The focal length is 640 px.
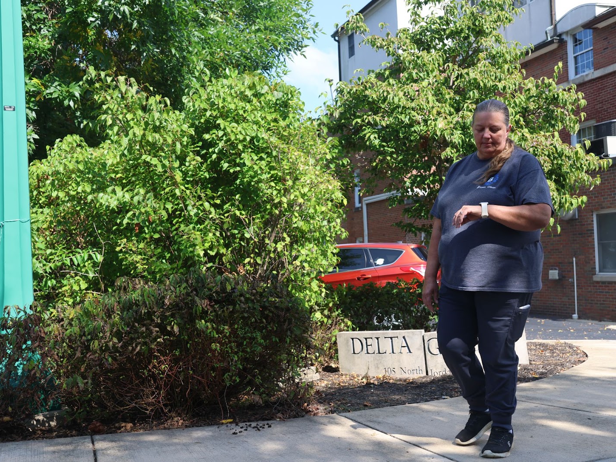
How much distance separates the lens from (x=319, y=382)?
20.1 ft

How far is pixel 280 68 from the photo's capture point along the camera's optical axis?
16.0 m

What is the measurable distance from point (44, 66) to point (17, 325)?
9.14m

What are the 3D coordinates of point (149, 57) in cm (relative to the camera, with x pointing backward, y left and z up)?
(-1098, 272, 298)

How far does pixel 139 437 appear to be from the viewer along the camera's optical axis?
13.0 feet

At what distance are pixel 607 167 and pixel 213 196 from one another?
6383 millimetres

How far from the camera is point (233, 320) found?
435 cm

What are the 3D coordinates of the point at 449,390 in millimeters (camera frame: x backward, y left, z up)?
(-5513, -1233, -1389)

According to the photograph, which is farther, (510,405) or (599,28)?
(599,28)

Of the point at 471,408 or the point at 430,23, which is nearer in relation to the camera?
the point at 471,408

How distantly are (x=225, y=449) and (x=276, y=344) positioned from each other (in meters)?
0.96

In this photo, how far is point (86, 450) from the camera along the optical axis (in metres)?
3.67

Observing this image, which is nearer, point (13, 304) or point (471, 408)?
point (471, 408)

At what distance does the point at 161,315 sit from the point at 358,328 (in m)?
3.38

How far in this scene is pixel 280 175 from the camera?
5930mm

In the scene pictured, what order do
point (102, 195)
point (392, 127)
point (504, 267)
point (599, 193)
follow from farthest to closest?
point (599, 193)
point (392, 127)
point (102, 195)
point (504, 267)

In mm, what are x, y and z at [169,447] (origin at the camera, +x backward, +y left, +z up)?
(-3749, 815, -1269)

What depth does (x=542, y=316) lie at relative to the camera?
1635 cm

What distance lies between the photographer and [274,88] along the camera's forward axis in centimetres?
629

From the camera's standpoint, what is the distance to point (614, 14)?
619 inches

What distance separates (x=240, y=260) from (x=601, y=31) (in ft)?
47.7

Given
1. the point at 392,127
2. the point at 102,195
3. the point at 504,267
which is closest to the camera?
the point at 504,267

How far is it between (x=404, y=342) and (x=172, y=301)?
2865 millimetres
